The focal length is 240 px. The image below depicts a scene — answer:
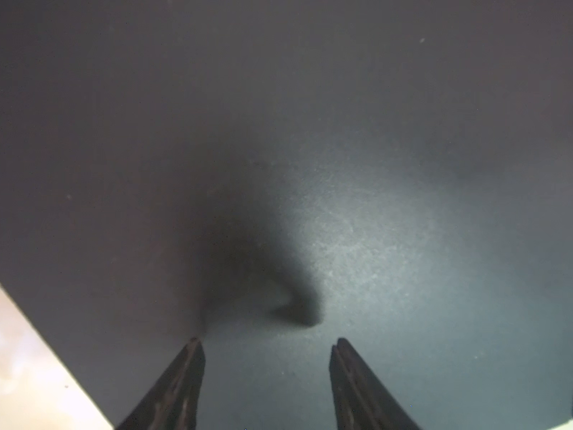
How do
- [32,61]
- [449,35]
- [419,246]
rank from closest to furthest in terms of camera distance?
[32,61], [449,35], [419,246]

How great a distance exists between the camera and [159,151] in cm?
7.7

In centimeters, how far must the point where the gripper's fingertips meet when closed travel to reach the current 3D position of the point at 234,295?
2.4

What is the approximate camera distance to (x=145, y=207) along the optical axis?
0.081 m

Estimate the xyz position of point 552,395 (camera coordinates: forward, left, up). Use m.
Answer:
(0.152, -0.152, -0.097)

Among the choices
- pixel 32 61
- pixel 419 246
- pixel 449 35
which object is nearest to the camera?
pixel 32 61

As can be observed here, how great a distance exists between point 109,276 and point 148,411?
4.8 centimetres

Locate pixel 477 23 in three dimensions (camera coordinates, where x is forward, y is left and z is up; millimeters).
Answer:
(85, -63, 59)

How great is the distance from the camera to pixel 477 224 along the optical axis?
10.9 cm

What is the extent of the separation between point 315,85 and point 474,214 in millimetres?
83

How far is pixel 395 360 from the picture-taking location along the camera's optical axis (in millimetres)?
123

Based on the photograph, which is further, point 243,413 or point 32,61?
point 243,413

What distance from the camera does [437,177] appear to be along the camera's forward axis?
0.099 meters

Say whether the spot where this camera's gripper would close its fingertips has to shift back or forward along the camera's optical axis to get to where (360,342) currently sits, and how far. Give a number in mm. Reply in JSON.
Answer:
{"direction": "forward", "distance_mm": 22}

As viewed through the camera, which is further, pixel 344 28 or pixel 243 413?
pixel 243 413

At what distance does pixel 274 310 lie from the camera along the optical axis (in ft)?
0.336

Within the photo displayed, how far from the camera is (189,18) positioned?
0.226 feet

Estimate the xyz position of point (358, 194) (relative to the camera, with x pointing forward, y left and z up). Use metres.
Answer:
(0.095, -0.027, 0.007)

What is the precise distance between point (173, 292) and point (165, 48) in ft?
0.259

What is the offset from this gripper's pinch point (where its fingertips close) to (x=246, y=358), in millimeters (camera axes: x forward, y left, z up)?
(13, 10, -10)

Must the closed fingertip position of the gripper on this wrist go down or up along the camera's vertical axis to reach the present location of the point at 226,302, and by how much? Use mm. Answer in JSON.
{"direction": "up", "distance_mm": 17}

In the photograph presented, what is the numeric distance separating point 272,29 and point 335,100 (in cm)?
2.9

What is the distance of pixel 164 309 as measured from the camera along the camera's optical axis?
93mm

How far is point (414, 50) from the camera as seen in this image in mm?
84

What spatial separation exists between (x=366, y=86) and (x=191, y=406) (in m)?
0.118

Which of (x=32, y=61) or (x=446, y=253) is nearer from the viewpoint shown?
(x=32, y=61)

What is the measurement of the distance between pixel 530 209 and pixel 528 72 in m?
0.051
